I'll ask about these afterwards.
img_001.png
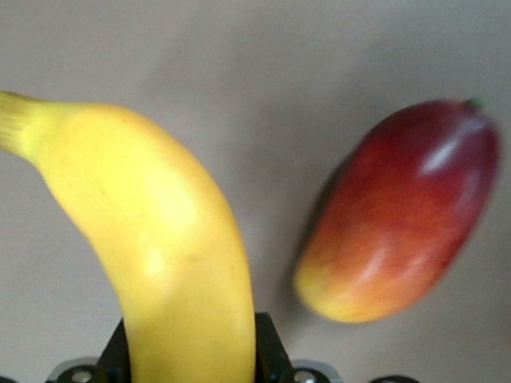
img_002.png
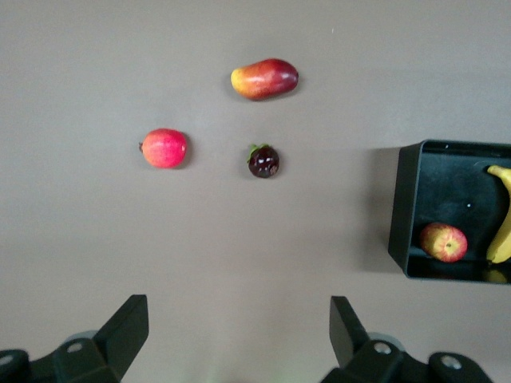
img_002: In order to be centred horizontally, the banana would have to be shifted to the left.
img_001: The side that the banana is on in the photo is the left.
